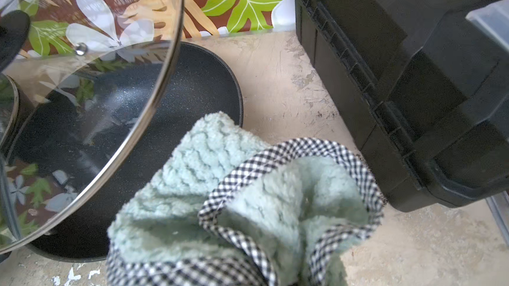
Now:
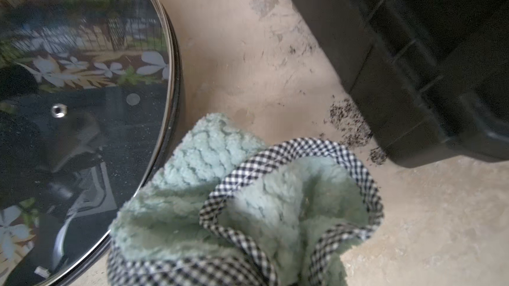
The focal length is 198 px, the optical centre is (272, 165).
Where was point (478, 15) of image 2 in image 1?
[431, 121]
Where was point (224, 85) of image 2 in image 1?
[267, 132]
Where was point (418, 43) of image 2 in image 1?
[402, 129]
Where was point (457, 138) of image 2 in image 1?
[426, 188]
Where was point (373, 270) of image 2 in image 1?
out of view
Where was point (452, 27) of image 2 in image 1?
[420, 124]
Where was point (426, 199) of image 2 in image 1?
[418, 239]
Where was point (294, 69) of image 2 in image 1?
[320, 127]
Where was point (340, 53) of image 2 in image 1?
[355, 123]
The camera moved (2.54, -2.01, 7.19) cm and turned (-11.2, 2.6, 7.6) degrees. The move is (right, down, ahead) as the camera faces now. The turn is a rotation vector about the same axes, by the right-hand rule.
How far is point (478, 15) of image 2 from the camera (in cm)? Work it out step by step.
Match in image 1: (431, 121)
Lens distortion: small, but non-square pixels can throw off triangulation
Depth ≈ 9.1 cm
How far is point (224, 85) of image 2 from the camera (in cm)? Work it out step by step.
Match in image 1: (267, 132)
Lens distortion: small
With the camera's turn undone = (267, 132) rotated by (11.2, -2.6, -7.6) degrees = (250, 92)
Disparity in x = 250 − 224 = 26 px
Pixels from centre = 250 − 272 = -22 px
Depth = (focal length × move right − pixels from centre × move ahead) ÷ disparity = (198 × 2.54 − (-22) × 7.19) ÷ 26 = (502.92 − (-158.18)) ÷ 26 = 661.1 ÷ 26 = 25.4 cm
